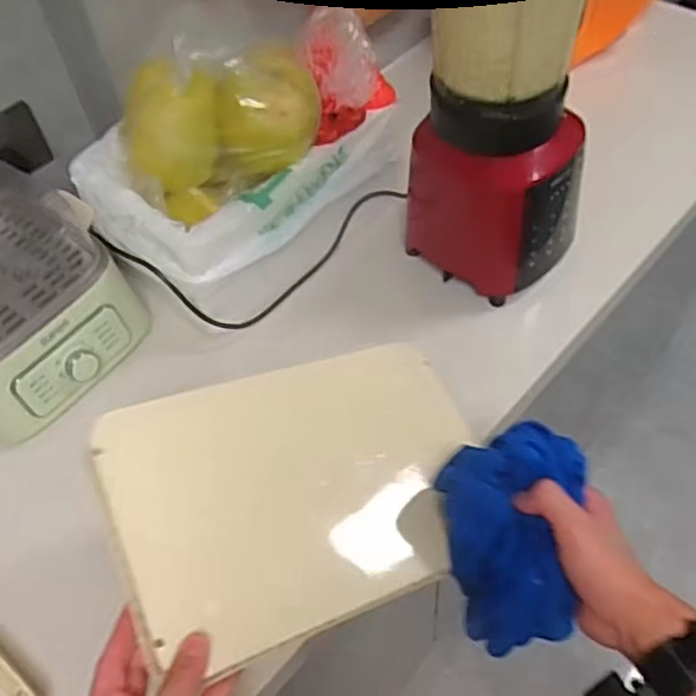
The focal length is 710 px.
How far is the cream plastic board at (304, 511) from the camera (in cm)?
58.3
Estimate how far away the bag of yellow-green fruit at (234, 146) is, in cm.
79.0
